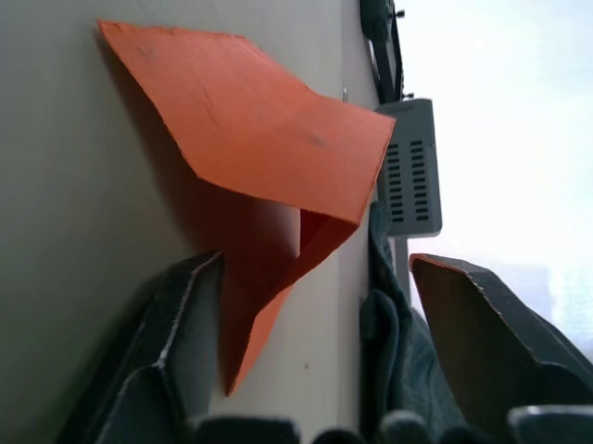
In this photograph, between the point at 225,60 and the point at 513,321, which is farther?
the point at 225,60

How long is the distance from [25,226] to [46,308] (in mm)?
15

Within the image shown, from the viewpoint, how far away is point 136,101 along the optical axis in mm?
83

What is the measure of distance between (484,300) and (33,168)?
0.09 meters

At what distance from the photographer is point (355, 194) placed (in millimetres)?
104

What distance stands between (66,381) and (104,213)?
1.25 inches

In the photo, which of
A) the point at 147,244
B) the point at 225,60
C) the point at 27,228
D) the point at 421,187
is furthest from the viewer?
the point at 421,187

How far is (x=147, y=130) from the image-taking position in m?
0.08

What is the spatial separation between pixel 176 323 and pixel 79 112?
0.05m

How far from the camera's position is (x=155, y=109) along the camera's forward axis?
85 mm

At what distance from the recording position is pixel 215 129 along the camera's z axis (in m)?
0.10

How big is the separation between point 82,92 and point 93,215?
2.5cm

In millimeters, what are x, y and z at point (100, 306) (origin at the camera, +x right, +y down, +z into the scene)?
(-38, 17, 68)

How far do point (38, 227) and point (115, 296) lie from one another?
19 mm

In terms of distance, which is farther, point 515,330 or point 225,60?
point 225,60

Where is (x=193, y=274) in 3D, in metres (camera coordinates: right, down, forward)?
(-0.022, 0.012, 0.077)

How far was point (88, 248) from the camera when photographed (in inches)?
2.71

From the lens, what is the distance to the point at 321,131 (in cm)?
13.6

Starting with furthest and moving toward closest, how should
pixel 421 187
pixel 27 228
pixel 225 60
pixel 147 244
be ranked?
pixel 421 187, pixel 225 60, pixel 147 244, pixel 27 228

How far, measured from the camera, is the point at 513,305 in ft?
0.22

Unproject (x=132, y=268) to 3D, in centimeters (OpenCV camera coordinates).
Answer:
(-3.5, 1.1, 7.6)

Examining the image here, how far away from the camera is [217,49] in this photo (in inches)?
4.46
